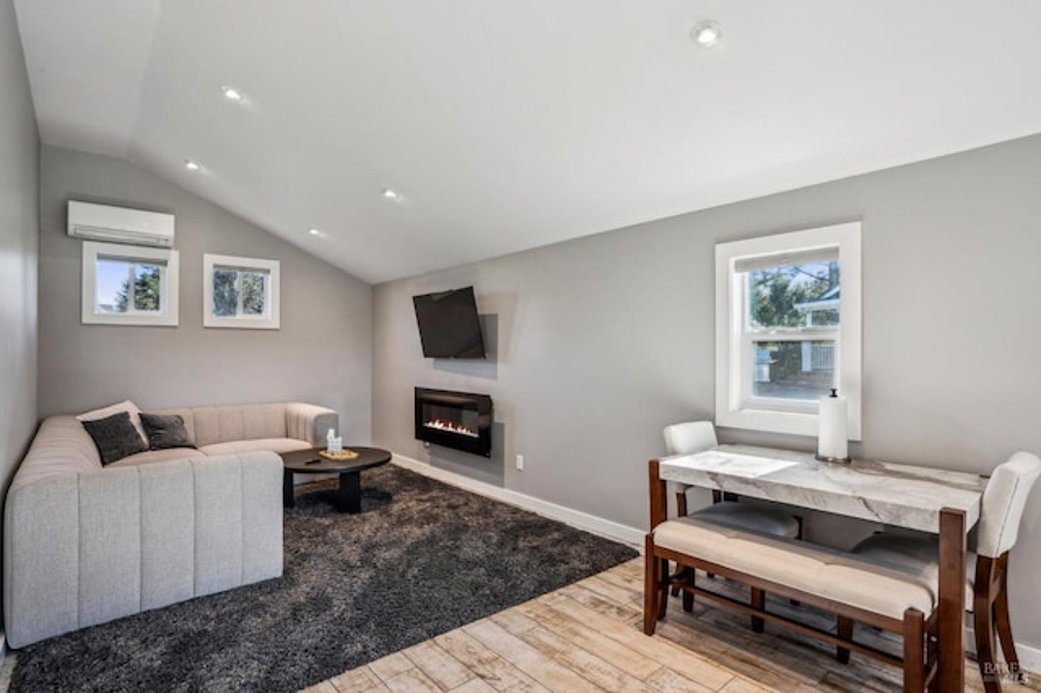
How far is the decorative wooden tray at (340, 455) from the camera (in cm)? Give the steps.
Opposite edges: (318, 454), (358, 454)
Physical size ~ 32.4 cm
Apparent size = 358 - 318 = 40 px
Focal length ~ 540 px
Depth = focal length * physical size / apparent size = 540 * 32.4 / 40 = 437.4 cm
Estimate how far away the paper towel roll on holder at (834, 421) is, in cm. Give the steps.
Opposite edges: (832, 388), (832, 462)
Physical size ~ 34.1 cm
Apparent size = 462 - 388 = 74 px
Depth = focal length * physical size / apparent size = 540 * 34.1 / 74 = 248.8 cm
